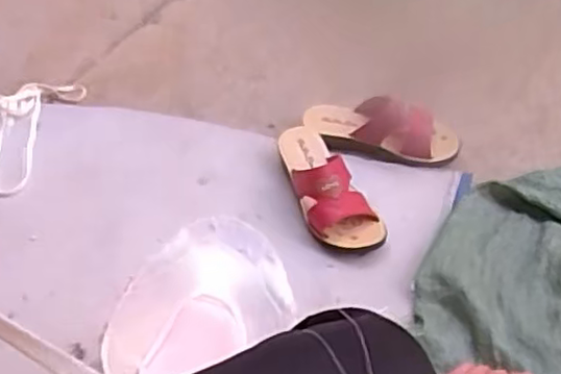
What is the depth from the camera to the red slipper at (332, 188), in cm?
95.8
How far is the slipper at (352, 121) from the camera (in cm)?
103.6
